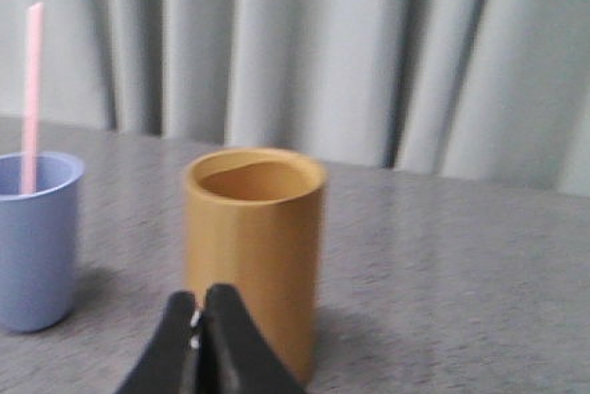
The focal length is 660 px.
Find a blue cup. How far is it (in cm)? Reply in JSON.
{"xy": [20, 234], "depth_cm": 40.4}
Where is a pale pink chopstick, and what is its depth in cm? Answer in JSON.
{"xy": [35, 12], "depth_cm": 47.0}
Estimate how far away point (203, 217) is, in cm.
34.1
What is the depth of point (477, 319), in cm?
45.5
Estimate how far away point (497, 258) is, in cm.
53.4
